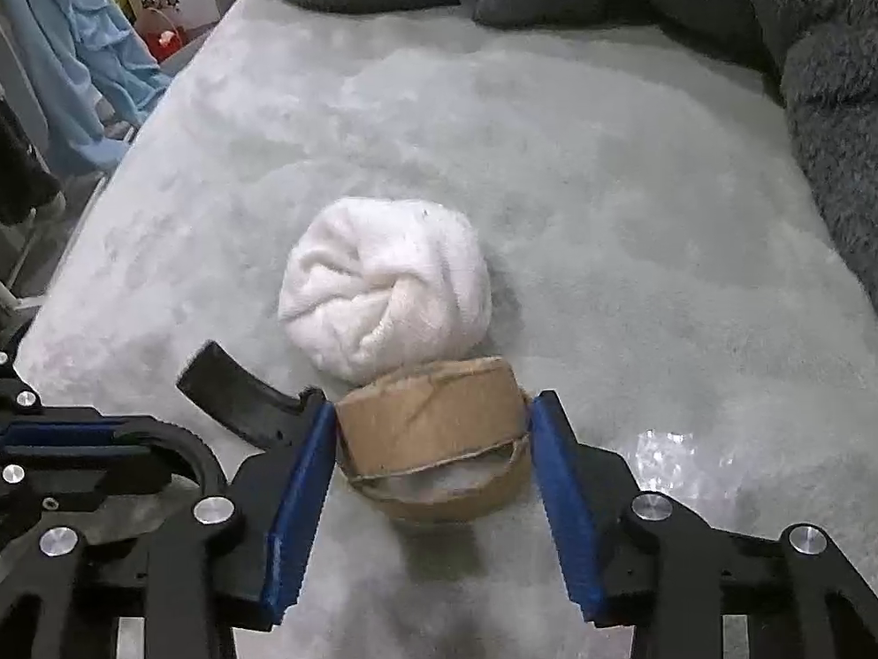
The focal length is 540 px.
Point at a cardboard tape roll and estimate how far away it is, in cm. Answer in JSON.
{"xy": [431, 440], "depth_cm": 10.0}
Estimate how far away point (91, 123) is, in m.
1.034
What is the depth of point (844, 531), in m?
0.105
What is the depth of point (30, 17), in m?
0.796
